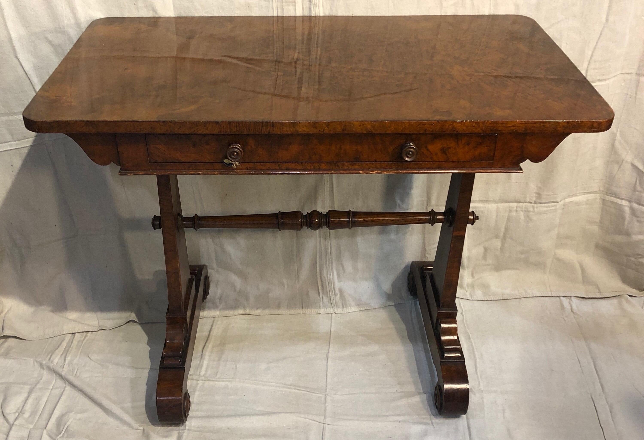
How long is the turned spindle detail in reality (feet)? Return JSON.
=> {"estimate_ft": 2.1}
Longest visible extent of the drawer front (feet)? Return JSON.
=> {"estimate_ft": 1.7}
